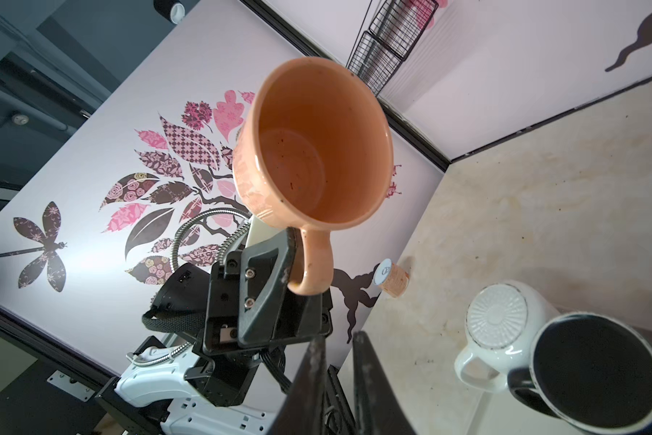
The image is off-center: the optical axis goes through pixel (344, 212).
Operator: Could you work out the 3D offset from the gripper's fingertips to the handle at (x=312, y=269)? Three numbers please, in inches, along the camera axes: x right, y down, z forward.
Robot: (-0.5, -0.8, 1.4)
